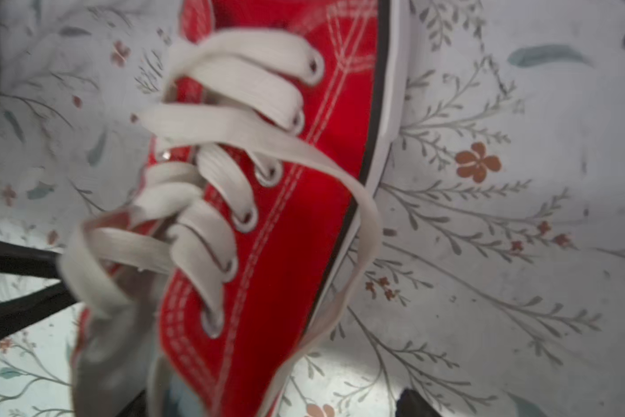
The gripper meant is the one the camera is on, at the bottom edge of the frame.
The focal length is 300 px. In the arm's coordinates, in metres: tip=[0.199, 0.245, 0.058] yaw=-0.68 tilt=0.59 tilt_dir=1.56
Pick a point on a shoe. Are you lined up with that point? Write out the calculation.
Shoe: at (201, 272)
Spot straight below the gripper: (320, 354)
Gap right in the image ≈ -0.016 m
Gap up in the image ≈ 0.042 m
Image right, in the arm's axes = (cos(yaw), sin(yaw)) = (cos(-0.68), sin(-0.68)) = (0.778, -0.629)
Image up, in the arm's axes = (-sin(yaw), cos(yaw)) = (0.629, 0.778)
Move = gap right * image right + gap up * image up = -0.016 * (0.778, -0.629) + 0.042 * (0.629, 0.778) = (0.014, 0.043) m
Goal = tip + move = (0.199, 0.245) + (0.014, 0.043) = (0.213, 0.288) m
Length of the move = sqrt(0.014^2 + 0.043^2) = 0.045 m
Lined up (within 0.02 m)? 0.045 >= 0.02, so no
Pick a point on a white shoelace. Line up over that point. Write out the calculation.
White shoelace: at (234, 60)
Spot straight below the gripper: (320, 354)
Gap right in the image ≈ -0.011 m
Gap up in the image ≈ 0.100 m
Image right, in the arm's axes = (cos(yaw), sin(yaw)) = (cos(-0.68), sin(-0.68)) = (0.778, -0.629)
Image up, in the arm's axes = (-sin(yaw), cos(yaw)) = (0.629, 0.778)
Move = gap right * image right + gap up * image up = -0.011 * (0.778, -0.629) + 0.100 * (0.629, 0.778) = (0.054, 0.085) m
Goal = tip + move = (0.199, 0.245) + (0.054, 0.085) = (0.253, 0.330) m
Length of the move = sqrt(0.054^2 + 0.085^2) = 0.101 m
Lined up to begin with (within 0.02 m)? 0.101 >= 0.02, so no
